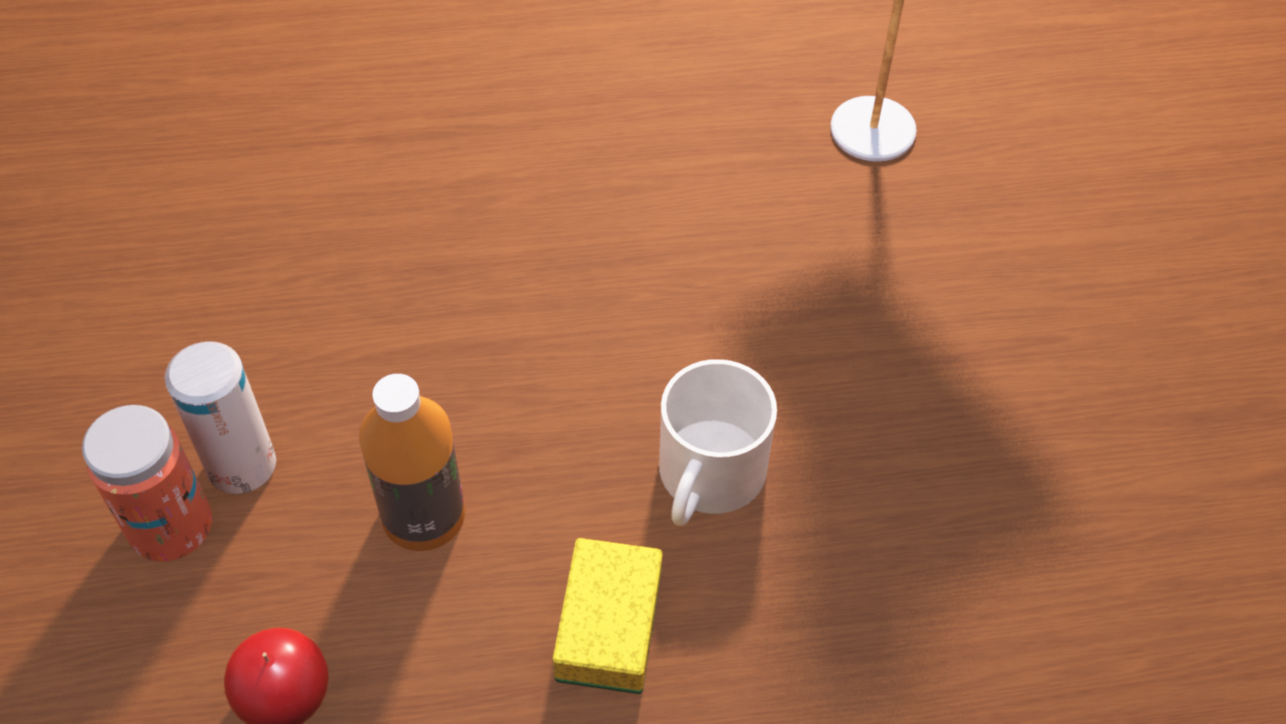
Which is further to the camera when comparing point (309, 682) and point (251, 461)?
point (251, 461)

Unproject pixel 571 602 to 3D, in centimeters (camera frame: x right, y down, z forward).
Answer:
(-5.0, 16.9, 104.3)

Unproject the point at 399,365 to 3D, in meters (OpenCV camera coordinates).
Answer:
(-0.198, 0.003, 1.202)

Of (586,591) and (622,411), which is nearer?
(586,591)

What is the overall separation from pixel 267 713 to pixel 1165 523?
2.204 ft

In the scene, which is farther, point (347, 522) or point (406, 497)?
point (347, 522)

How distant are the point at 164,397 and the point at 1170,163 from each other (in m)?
0.90

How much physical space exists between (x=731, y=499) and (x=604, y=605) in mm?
136

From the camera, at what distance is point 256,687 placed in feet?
3.22

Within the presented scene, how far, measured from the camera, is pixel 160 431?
1.01 meters

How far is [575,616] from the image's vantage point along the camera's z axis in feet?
3.40

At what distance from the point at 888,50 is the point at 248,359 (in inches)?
23.49

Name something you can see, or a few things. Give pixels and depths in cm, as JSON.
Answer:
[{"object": "jar", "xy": [147, 482], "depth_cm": 101.2}, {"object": "can", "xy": [221, 416], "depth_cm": 104.2}]

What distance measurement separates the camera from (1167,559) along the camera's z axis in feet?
3.64

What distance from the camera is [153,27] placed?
1421 millimetres

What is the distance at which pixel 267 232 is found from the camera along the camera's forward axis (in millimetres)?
1278

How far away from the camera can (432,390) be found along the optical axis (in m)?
1.19

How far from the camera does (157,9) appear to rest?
4.707 feet
